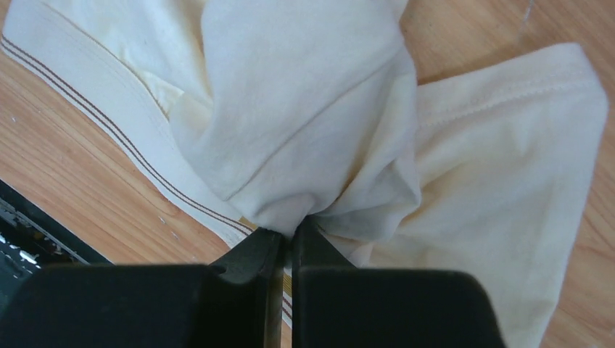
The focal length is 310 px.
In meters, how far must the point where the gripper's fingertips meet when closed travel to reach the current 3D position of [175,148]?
0.066

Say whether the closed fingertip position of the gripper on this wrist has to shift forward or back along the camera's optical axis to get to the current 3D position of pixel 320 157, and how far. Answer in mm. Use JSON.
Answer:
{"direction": "back", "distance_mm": 29}

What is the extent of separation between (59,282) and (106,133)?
0.484 feet

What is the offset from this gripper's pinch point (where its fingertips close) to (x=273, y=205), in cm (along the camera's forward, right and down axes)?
(-3.3, -0.6, -0.7)

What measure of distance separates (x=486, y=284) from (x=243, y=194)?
12.8 centimetres

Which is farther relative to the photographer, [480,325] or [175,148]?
[175,148]

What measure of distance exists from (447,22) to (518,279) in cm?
12.5

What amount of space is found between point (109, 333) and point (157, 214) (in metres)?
0.151

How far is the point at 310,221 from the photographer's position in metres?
0.118

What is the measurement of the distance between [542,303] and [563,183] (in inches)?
2.52

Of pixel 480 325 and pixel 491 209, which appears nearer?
pixel 480 325

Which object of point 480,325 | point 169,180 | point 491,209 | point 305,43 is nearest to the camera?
point 480,325

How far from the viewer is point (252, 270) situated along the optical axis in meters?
0.074

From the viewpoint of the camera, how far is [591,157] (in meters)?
0.126

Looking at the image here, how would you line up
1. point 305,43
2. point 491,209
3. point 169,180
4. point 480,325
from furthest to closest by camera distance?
point 169,180, point 491,209, point 305,43, point 480,325

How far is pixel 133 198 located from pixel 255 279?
0.437ft

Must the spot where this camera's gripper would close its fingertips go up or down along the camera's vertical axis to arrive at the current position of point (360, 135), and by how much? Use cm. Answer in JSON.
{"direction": "up", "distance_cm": 3.4}

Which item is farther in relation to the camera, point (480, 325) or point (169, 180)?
point (169, 180)

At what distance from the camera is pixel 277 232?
0.107 m

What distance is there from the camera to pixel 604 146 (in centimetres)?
13.1

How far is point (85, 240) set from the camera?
179mm

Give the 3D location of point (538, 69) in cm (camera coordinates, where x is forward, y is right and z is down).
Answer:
(12.0, 9.1, -4.0)

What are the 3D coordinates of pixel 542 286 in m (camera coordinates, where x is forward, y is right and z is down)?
(0.149, 0.115, 0.055)

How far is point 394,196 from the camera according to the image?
13.0 cm

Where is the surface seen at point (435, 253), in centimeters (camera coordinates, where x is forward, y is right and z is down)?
(15.2, 6.4, 4.0)

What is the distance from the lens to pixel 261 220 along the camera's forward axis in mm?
114

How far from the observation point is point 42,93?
15.4 cm
